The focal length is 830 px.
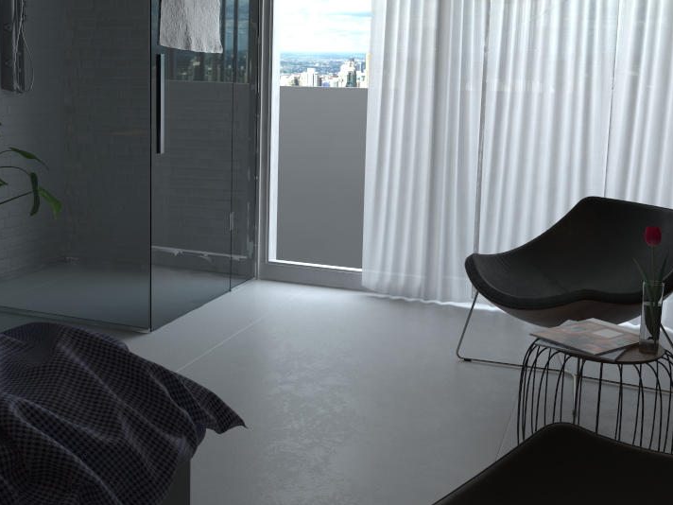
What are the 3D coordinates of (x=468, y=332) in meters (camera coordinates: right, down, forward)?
(0.62, 0.38, 4.04)

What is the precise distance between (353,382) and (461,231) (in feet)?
4.54

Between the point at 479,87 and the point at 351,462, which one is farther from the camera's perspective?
the point at 479,87

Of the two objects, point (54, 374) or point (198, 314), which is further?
point (198, 314)

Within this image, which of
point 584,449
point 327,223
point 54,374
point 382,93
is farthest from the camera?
point 327,223

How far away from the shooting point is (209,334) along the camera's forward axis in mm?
3851

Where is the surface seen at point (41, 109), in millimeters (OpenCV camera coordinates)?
(-1385, -670, 3806)

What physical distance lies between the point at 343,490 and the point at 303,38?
2.89m

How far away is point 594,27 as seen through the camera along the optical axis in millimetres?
4024

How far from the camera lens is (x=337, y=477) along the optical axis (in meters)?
2.54

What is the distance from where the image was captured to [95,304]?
3.90m

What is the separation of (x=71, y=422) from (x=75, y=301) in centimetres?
255

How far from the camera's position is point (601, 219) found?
3.70 meters

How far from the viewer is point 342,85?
4618 millimetres

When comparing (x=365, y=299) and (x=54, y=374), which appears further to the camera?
(x=365, y=299)

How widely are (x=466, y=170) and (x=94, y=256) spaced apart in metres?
1.93

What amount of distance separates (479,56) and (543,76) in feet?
1.08

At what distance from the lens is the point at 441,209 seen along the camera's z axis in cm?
447

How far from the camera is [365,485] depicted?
2.50 m

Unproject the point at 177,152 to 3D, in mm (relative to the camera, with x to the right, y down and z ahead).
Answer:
(-752, -470, 3884)

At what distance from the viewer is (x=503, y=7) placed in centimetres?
418

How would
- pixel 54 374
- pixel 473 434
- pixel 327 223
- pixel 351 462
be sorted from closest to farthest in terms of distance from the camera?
pixel 54 374 < pixel 351 462 < pixel 473 434 < pixel 327 223

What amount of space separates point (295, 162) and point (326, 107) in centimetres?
37
